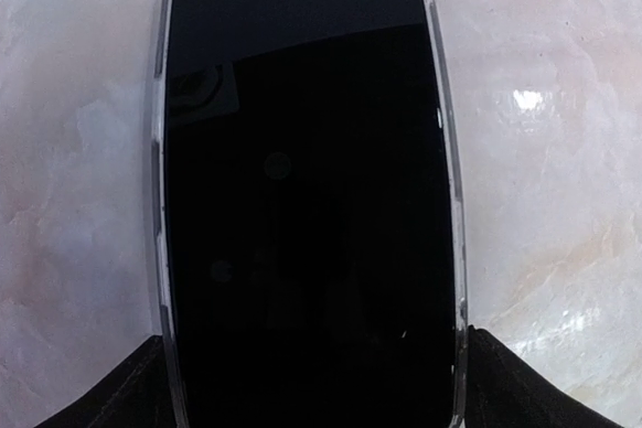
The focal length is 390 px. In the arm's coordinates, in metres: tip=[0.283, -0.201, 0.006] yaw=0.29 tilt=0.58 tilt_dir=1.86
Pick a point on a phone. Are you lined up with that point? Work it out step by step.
Phone: pixel (310, 248)
Going straight down, the gripper lands at: (318, 356)
Offset right in the image: about -0.002 m
Offset up in the image: about 0.030 m
Image right, in the arm's axes = (cos(yaw), sin(yaw)) = (cos(0.29), sin(0.29)) = (0.958, 0.286)
Image up, in the arm's axes = (-sin(yaw), cos(yaw)) = (-0.286, 0.958)
Move = offset right * image right + offset up * image up = -0.002 * (0.958, 0.286) + 0.030 * (-0.286, 0.958) = (-0.010, 0.028) m
Goal = tip + move = (0.283, -0.201) + (-0.010, 0.028) = (0.273, -0.173) m
Length of the move = sqrt((-0.010)^2 + 0.028^2) = 0.030 m
Lined up (within 0.02 m)? 0.030 >= 0.02, so no
